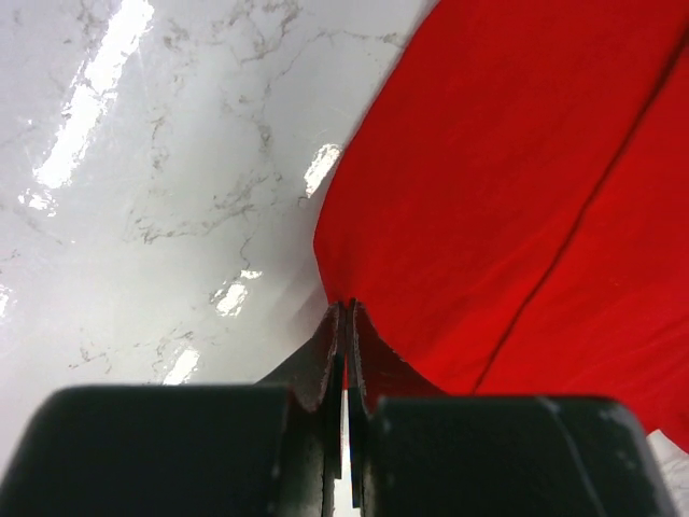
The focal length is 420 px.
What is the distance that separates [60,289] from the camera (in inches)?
5.29

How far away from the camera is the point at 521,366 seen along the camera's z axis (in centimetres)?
21.0

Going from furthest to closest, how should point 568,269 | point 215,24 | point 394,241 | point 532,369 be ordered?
point 532,369 > point 568,269 > point 394,241 > point 215,24

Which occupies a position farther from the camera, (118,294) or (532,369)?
(532,369)

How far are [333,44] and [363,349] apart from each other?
0.086 m

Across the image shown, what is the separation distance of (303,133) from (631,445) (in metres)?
0.119

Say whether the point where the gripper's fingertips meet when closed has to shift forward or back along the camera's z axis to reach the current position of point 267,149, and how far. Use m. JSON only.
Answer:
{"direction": "back", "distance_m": 0.019}

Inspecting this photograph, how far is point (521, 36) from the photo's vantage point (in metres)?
0.132

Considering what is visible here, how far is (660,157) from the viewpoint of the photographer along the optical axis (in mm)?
167

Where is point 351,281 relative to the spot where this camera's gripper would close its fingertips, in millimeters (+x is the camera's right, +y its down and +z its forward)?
(2, -11, 11)

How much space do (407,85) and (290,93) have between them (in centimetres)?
3.7

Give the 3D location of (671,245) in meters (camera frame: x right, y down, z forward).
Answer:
(0.146, -0.007, 0.190)

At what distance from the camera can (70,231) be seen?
4.98 inches

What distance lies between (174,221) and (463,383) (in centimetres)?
15.2

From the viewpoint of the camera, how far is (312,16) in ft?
0.380

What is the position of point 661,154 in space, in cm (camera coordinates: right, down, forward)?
(12.4, -4.2, 16.6)

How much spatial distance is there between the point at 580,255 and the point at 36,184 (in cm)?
20.2

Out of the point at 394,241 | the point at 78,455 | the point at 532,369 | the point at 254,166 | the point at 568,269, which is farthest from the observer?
the point at 532,369

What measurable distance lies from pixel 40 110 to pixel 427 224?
0.123 m

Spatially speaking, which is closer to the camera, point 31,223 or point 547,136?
point 31,223

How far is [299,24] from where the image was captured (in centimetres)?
11.6

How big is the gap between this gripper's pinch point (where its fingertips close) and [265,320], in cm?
3.4

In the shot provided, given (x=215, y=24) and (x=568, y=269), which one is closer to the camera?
(x=215, y=24)

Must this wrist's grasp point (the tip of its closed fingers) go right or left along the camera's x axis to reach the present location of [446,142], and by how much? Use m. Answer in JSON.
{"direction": "right", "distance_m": 0.034}

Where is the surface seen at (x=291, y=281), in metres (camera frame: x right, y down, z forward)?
(-0.022, 0.008, 0.157)

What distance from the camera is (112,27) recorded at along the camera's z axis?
105 millimetres

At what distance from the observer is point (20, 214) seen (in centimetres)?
12.1
